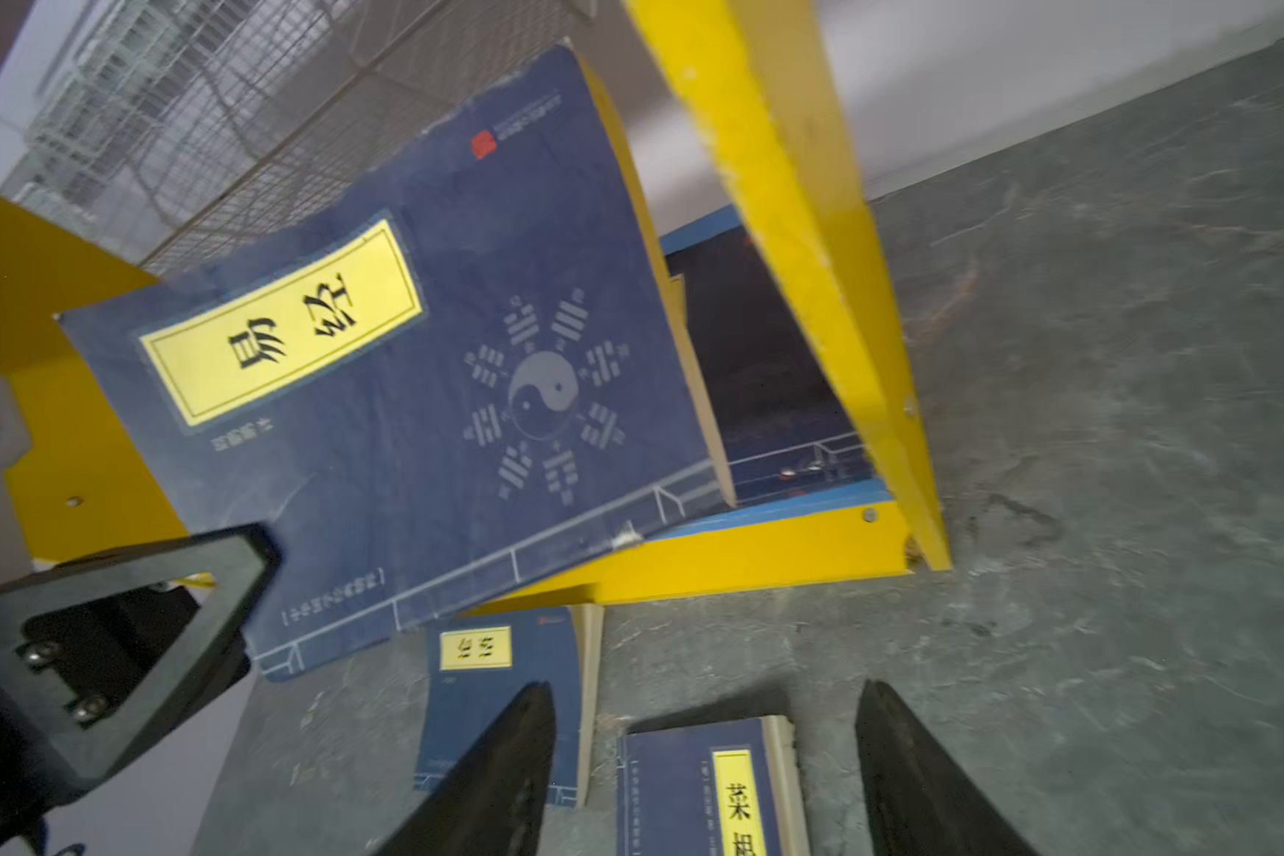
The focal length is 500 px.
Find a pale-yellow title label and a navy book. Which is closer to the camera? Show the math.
Pale-yellow title label: at (471, 650), depth ≈ 44.3 cm
Navy book: at (418, 385), depth ≈ 16.2 cm
Compare the depths: 16.2 < 44.3
Closer: navy book
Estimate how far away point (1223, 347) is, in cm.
28.8
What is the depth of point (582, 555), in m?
0.152
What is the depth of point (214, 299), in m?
0.164
